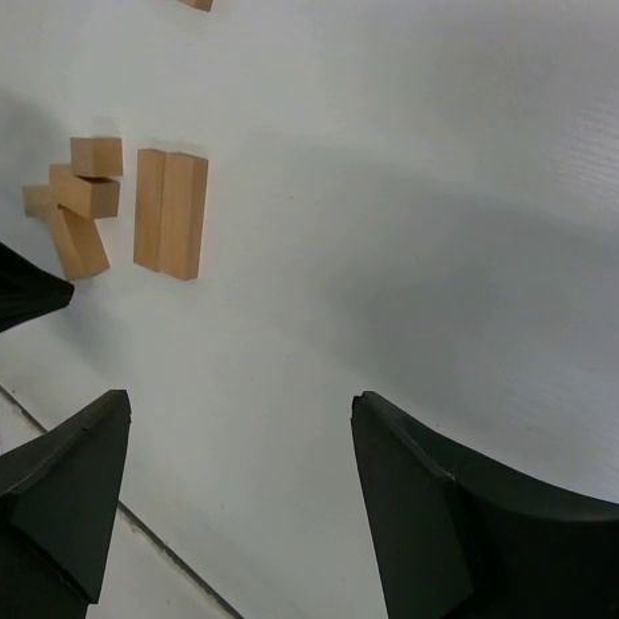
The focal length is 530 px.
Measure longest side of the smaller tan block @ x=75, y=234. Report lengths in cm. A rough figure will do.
Roughly 5 centimetres.
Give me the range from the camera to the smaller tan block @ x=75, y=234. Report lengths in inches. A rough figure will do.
Depth: 15 inches.
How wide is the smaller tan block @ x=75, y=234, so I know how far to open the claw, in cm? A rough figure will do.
3 centimetres or so.
